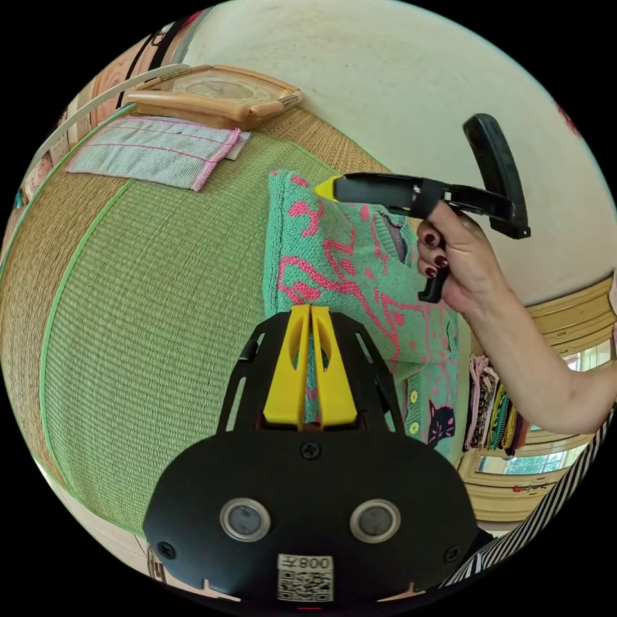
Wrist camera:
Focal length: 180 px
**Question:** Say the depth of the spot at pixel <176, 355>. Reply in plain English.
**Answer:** I'd estimate 0.139m.

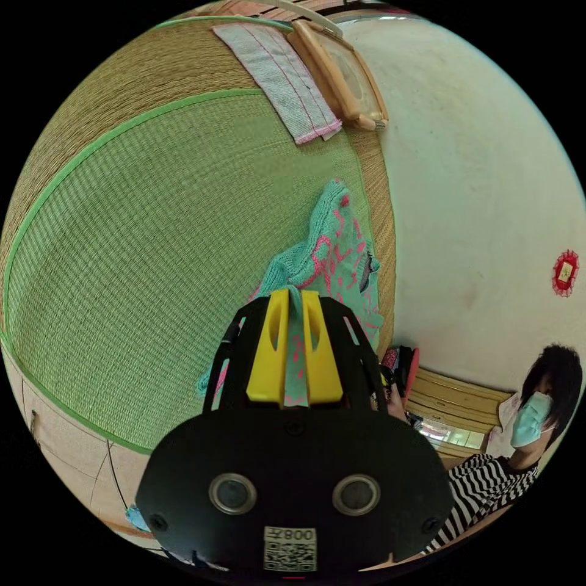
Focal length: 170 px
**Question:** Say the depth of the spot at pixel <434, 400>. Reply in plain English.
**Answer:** I'd estimate 1.203m.

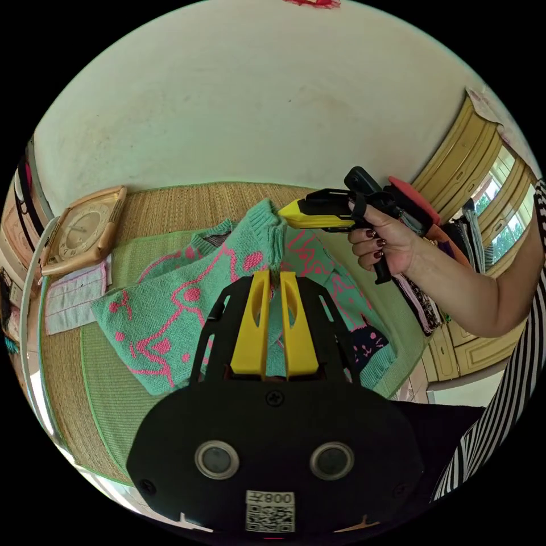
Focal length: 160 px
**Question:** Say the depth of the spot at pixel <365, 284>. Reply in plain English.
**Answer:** I'd estimate 0.543m.

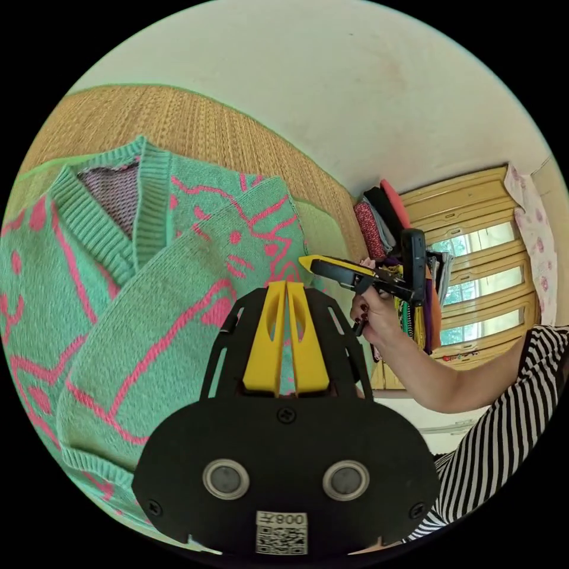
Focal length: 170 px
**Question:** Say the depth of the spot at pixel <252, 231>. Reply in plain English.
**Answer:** I'd estimate 0.264m.

